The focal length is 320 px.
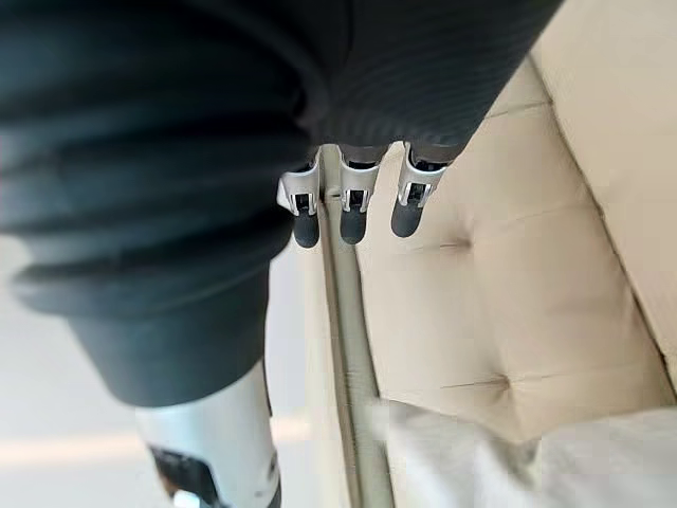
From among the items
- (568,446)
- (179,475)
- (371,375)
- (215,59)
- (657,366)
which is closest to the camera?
(215,59)

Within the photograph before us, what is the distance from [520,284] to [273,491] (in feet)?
1.517

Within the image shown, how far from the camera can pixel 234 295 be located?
6.4cm

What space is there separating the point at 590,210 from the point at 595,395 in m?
0.234

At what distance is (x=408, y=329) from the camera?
50.6cm

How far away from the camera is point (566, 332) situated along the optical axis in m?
0.414

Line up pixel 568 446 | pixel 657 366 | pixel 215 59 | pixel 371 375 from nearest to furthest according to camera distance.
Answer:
pixel 215 59, pixel 568 446, pixel 657 366, pixel 371 375

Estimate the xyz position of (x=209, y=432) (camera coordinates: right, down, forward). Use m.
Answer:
(-0.026, 0.035, 0.068)

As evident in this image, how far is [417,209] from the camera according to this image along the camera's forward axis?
0.170 metres

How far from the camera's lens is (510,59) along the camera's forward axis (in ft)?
0.230

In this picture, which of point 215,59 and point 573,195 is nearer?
point 215,59

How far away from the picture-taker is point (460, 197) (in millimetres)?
517

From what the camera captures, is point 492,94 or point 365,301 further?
point 365,301

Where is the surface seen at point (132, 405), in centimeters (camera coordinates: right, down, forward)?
(-4.0, 2.8, 6.5)

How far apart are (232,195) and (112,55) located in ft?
0.078

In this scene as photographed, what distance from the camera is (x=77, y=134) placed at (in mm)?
43

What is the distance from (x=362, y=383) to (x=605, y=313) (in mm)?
345

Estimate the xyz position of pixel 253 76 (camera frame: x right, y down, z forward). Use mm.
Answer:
(-12, -30, 50)

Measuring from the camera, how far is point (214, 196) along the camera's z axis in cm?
5.4

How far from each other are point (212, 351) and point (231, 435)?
0.85 inches

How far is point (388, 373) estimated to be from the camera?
1.669 ft

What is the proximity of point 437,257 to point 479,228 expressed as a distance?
7.6cm

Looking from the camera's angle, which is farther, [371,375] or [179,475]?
[371,375]
